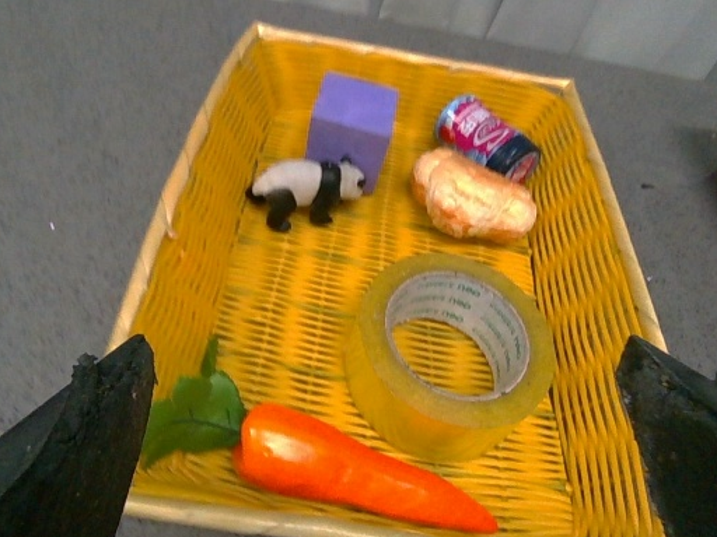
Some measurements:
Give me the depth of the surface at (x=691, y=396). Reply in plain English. Around 3.3in.
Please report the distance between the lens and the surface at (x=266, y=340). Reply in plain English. I'd say 13.4in.
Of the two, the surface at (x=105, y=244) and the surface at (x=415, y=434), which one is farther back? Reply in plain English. The surface at (x=105, y=244) is further away.
